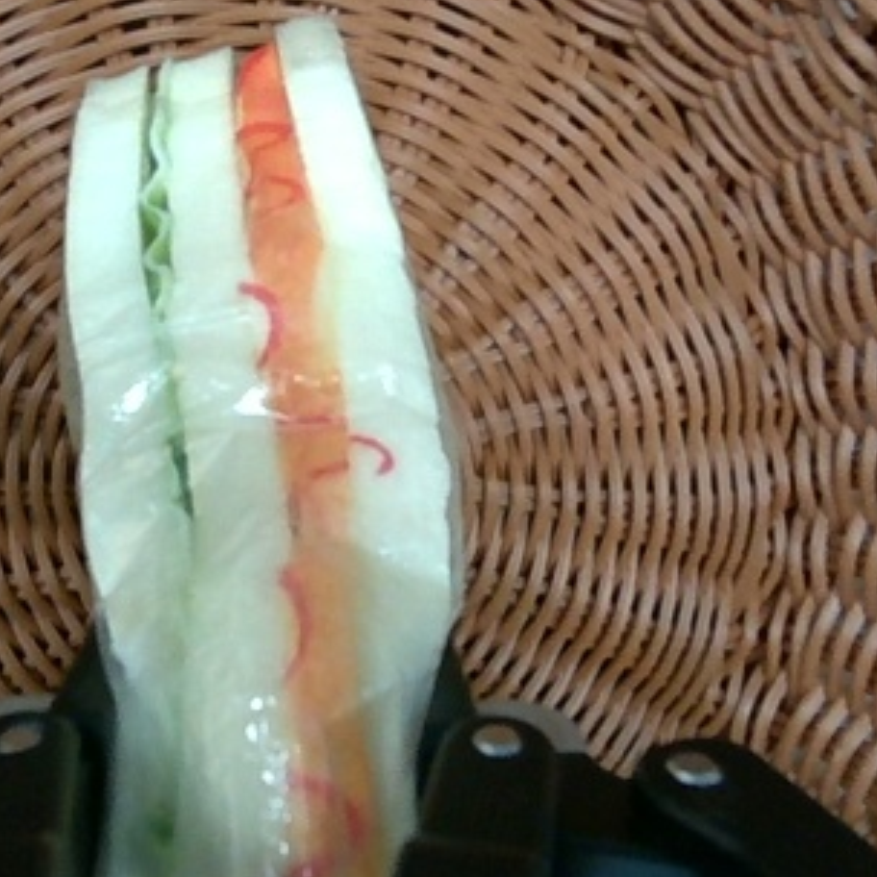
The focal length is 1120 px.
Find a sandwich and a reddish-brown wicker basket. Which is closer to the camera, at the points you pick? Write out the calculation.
Sandwich: pixel (263, 506), depth: about 14.1 cm
Reddish-brown wicker basket: pixel (734, 307), depth: about 22.7 cm
Comparison: 14.1 < 22.7
Closer to the camera: sandwich
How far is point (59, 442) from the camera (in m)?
0.224
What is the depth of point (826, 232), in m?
0.211
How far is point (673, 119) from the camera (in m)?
0.224
